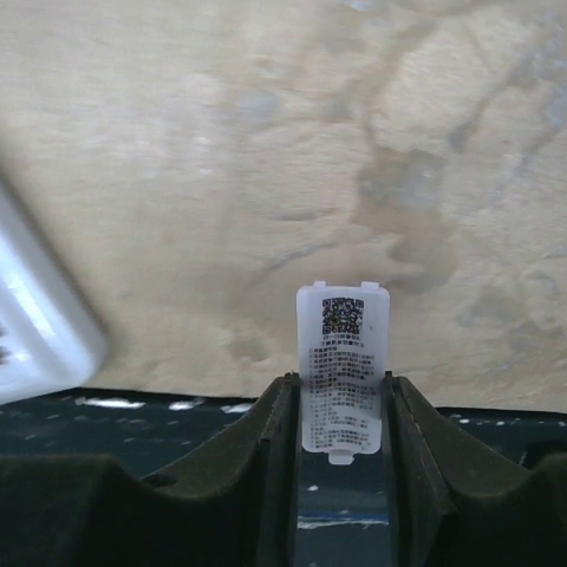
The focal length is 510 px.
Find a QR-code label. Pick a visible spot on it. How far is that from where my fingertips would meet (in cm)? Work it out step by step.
Where the fingertips would meet: at (344, 381), depth: about 14.8 cm
QR-code label: at (343, 307), depth: about 13.4 cm
Forward = object depth - fingertip depth = 13.4 - 14.8 = -1.4 cm
Right of the fingertips: about 0.0 cm
Down from the fingertips: about -2.2 cm
Straight-line distance = sqrt(forward^2 + right^2 + down^2) = sqrt((-1.4)^2 + 0.0^2 + (-2.2)^2) = 2.6 cm
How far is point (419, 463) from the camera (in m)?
0.080
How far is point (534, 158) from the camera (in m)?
0.140
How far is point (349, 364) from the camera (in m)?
0.142
